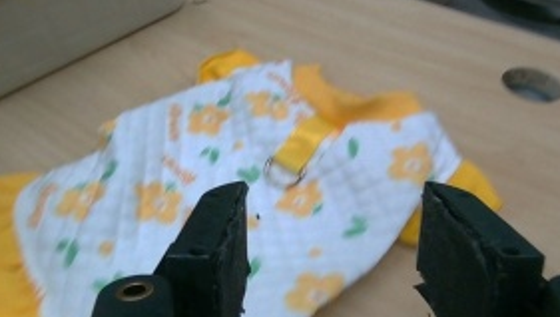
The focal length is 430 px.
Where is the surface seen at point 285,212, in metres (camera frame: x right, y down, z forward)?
(0.004, 0.031, 0.245)

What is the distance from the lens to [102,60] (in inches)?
15.25

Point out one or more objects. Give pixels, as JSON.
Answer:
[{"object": "small silver ring", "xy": [280, 174]}]

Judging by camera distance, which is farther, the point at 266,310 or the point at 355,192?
the point at 355,192

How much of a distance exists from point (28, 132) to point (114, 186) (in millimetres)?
112

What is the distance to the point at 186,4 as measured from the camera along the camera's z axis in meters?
0.462

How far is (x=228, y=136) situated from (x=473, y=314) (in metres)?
0.227

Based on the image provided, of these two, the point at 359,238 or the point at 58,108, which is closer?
the point at 359,238

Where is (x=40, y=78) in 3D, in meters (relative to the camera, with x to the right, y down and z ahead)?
(-0.197, -0.065, 0.369)

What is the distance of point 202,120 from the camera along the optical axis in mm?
297

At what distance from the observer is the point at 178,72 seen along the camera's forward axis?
0.371 m

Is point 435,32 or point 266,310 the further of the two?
point 435,32

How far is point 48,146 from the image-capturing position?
308mm

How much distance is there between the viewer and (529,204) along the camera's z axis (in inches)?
10.18

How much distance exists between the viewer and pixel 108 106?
34.0cm

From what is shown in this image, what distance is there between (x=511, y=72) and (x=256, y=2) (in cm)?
25.7

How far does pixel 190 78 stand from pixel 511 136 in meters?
0.251

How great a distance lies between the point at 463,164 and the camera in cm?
25.7
